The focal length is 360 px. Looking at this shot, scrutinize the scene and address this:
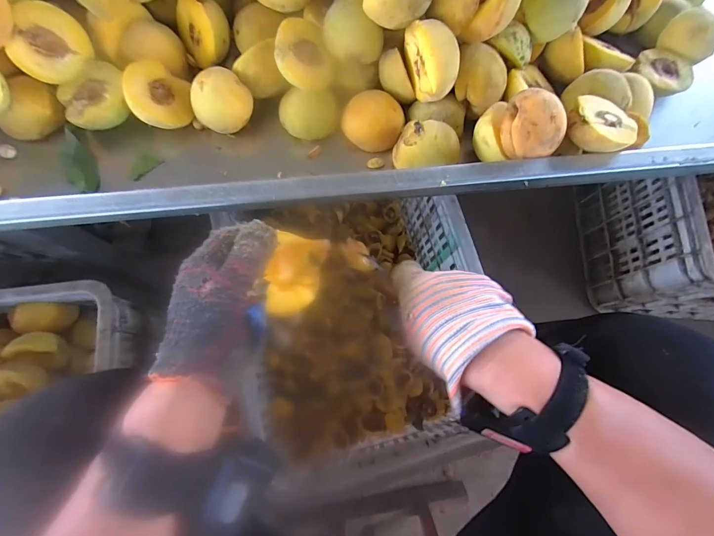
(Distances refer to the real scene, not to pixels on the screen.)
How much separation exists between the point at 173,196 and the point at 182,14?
0.736 feet

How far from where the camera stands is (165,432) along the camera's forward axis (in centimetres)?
21.2

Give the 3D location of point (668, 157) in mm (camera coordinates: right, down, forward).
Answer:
(303, -107, 343)

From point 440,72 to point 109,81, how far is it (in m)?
0.33

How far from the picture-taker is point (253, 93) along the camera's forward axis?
0.38 metres

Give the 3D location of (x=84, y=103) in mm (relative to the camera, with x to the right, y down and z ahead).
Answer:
(-274, -165, 360)

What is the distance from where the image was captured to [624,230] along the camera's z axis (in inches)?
27.11

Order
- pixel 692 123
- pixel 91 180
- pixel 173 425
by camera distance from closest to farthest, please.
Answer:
pixel 173 425 → pixel 91 180 → pixel 692 123

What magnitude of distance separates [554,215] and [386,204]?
0.38m

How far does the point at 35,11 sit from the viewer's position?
327 mm

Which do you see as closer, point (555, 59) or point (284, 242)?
point (284, 242)

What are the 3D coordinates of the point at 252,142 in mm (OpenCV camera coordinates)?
(-118, -141, 400)

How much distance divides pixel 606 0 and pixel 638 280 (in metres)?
0.47

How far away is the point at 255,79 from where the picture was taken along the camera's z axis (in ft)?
1.20

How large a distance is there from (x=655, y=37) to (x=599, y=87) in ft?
0.53

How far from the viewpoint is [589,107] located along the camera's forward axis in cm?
34.0

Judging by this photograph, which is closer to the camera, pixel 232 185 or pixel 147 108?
pixel 232 185

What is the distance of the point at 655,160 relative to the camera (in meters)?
0.34

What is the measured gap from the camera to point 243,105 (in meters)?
0.37

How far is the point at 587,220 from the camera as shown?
0.81m

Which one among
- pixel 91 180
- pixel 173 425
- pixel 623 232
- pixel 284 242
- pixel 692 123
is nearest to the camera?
pixel 173 425

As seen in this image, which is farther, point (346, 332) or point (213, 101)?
point (346, 332)

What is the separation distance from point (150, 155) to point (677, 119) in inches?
24.43
